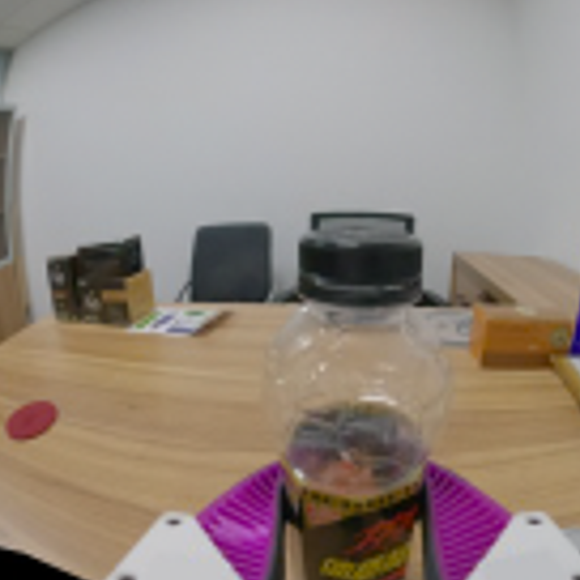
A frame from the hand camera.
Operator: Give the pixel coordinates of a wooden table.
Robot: <134, 445>
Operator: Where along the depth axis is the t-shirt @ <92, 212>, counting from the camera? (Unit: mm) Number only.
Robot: no t-shirt in view
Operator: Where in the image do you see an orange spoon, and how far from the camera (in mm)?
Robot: not visible
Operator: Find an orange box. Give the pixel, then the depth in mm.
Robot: <522, 339>, 455 mm
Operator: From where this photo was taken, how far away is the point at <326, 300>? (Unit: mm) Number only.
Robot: 96
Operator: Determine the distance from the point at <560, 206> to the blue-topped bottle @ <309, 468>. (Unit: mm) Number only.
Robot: no blue-topped bottle visible
